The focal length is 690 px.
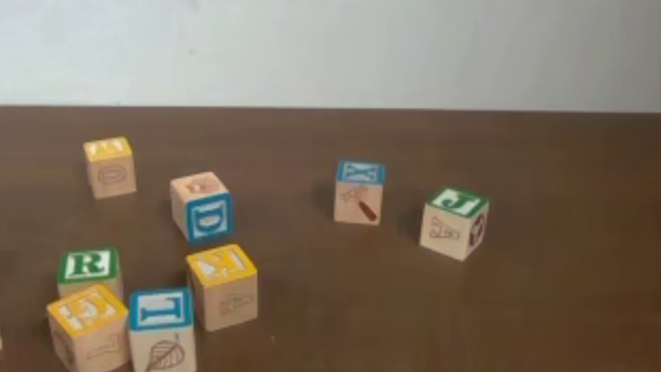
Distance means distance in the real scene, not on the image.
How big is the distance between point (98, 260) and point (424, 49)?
356mm

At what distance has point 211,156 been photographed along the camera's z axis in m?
0.539

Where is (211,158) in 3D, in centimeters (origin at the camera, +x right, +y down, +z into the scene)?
(-9.4, -2.2, 53.5)

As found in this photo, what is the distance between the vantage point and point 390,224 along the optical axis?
46.2cm

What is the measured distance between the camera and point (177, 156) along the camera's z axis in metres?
0.537

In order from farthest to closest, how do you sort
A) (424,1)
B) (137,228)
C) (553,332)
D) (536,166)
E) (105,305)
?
(424,1) > (536,166) > (137,228) > (553,332) > (105,305)

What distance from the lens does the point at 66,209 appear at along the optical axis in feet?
1.509

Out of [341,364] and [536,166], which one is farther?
[536,166]

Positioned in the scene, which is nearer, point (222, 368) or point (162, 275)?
point (222, 368)

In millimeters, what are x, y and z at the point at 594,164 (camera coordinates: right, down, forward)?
(201, -16, 550)

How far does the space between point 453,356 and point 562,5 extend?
1.179 ft

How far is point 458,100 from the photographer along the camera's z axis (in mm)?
633

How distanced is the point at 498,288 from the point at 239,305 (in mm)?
152

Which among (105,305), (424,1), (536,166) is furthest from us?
(424,1)

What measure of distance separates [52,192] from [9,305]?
0.416 ft

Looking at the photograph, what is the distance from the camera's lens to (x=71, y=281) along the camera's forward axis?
1.133ft

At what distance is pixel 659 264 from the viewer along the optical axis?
43.8 cm

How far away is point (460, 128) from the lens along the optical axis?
0.601 m

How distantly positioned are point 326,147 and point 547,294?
0.219 metres

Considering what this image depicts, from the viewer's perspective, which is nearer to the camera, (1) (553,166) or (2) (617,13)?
(1) (553,166)

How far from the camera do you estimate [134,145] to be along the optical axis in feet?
1.800

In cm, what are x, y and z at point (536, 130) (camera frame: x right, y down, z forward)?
(17.3, -4.7, 60.2)

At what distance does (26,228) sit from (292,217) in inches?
6.92
